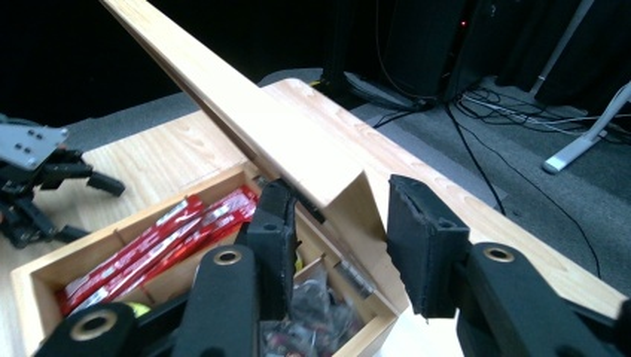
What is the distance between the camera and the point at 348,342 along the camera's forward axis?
0.240 metres

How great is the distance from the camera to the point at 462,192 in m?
0.453

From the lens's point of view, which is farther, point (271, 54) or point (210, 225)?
point (271, 54)

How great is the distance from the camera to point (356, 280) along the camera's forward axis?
0.903ft

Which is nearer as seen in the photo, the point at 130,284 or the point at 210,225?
the point at 130,284

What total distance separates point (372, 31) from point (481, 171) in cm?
79.7

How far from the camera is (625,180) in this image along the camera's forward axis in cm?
141.9

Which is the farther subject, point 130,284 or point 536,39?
point 536,39

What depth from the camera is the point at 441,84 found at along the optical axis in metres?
1.620

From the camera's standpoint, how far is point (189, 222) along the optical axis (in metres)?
0.314

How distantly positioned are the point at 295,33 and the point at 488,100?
114.1cm

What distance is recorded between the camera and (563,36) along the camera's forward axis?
5.495 feet

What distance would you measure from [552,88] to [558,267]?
181.0 cm

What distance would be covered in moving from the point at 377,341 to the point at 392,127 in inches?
58.11

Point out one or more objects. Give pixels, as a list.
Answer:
- lid (246, 112)

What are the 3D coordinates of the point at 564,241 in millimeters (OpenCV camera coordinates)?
(924, 235, 1188)

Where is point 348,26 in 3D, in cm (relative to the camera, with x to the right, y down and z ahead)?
(15.6, -69.7, 147.5)

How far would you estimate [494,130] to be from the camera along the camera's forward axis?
1.648 m
